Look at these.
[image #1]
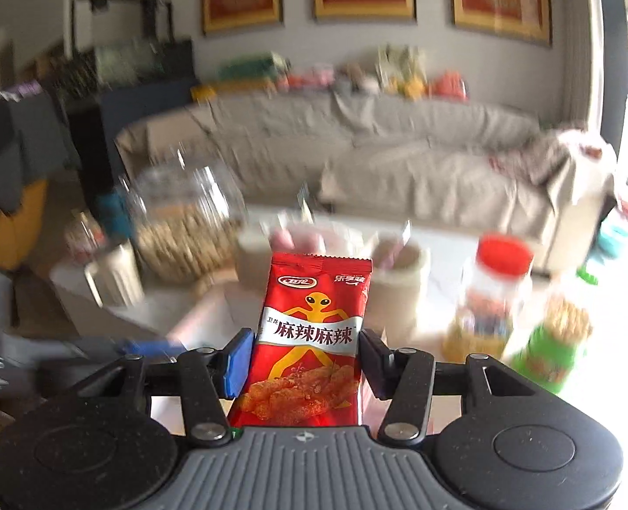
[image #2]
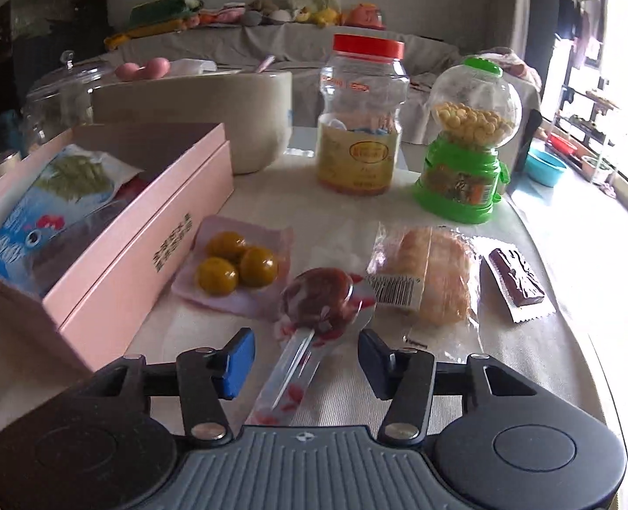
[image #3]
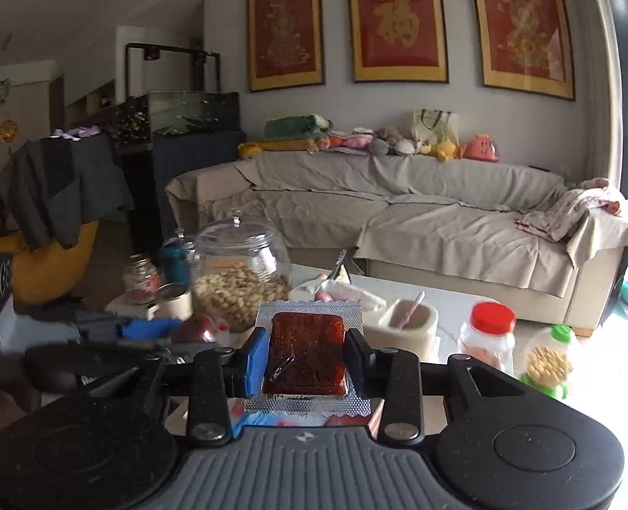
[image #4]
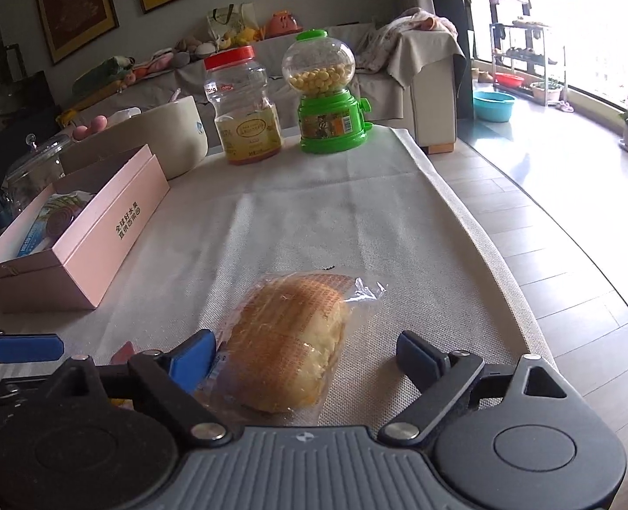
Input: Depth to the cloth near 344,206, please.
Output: 0.27 metres
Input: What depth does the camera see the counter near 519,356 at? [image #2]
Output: 0.17 metres
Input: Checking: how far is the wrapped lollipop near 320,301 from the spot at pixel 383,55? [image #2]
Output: 0.21 metres
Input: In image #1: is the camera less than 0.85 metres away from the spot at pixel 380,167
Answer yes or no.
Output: no
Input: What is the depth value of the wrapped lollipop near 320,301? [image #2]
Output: 0.17 metres
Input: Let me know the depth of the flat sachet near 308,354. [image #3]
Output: 0.12 metres
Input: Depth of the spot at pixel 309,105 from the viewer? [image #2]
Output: 1.28 metres
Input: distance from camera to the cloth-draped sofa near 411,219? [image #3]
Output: 1.59 metres
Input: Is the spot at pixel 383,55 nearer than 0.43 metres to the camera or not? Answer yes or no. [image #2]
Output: yes
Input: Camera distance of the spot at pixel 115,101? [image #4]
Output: 1.77 metres
